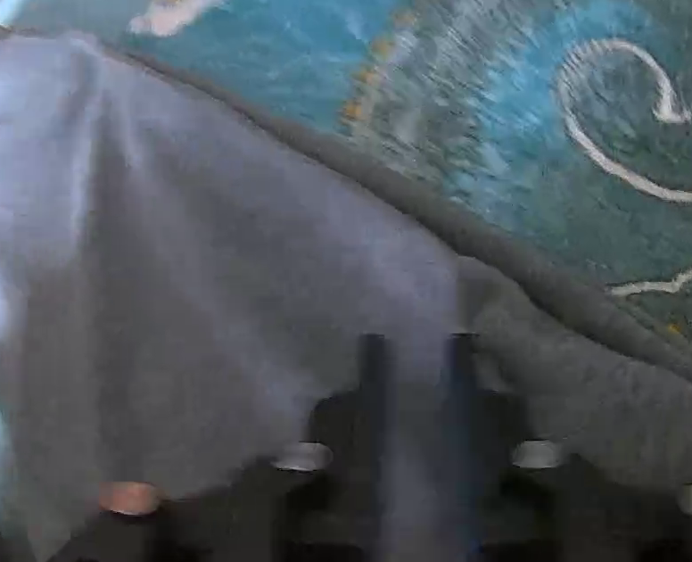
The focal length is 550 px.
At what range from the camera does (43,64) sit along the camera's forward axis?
28.7cm

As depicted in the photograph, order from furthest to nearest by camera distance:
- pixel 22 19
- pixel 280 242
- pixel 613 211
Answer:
pixel 22 19
pixel 280 242
pixel 613 211

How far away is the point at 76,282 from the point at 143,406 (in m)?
0.071

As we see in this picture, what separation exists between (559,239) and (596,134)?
3.5cm

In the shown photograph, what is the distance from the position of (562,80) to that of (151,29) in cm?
23.2

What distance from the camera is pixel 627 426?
11.4 cm

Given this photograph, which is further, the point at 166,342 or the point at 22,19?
the point at 22,19

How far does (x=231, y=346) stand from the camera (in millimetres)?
177

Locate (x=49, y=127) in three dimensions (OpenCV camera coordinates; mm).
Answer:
(-167, -78, 265)

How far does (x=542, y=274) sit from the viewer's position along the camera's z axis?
0.140m

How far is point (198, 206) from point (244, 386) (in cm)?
7.0

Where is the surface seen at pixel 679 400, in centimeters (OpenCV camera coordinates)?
(7.7, 3.1, 11.0)

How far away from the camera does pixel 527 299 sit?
0.458 feet

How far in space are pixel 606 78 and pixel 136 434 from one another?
0.665 feet

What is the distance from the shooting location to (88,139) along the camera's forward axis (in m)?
0.244

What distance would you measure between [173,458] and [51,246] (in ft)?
0.415

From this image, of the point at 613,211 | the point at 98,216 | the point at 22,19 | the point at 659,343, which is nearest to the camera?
the point at 659,343

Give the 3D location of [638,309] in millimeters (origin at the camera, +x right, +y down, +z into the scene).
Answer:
(78, 10, 134)

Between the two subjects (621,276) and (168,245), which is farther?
(168,245)

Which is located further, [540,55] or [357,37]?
[357,37]

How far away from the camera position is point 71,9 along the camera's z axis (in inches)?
13.69

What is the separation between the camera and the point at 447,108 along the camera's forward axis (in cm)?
17.6

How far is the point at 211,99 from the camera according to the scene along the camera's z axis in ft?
0.704
